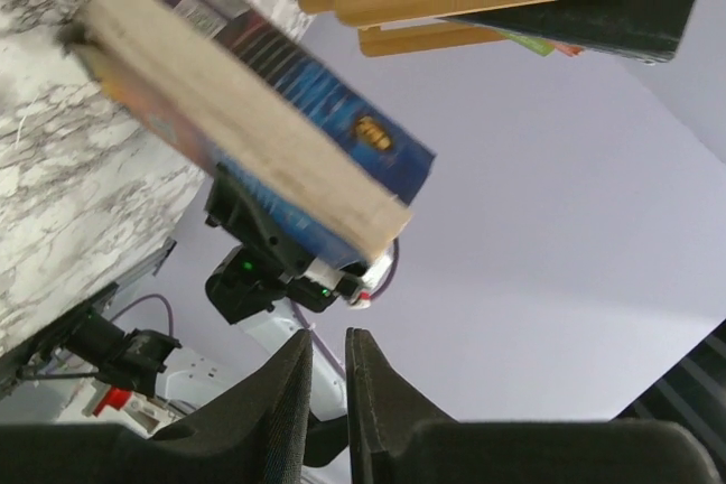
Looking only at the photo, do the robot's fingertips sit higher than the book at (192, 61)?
No
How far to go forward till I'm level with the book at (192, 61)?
Approximately 17.8 cm
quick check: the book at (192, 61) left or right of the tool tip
Left
